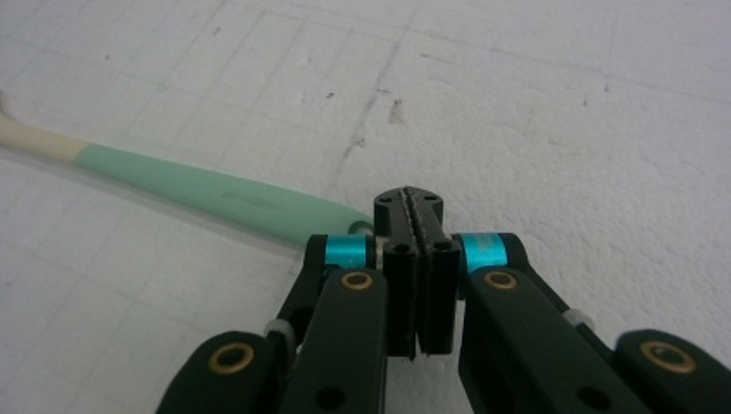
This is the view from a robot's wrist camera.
the point at (342, 161) distance to camera (cm): 12.5
distance the green handle @ (199, 185) to the point at (337, 152) (cm): 4.7
3D distance between the point at (437, 202) and the point at (342, 161) (cm): 4.4
the green handle @ (199, 185) depth (cm): 12.3
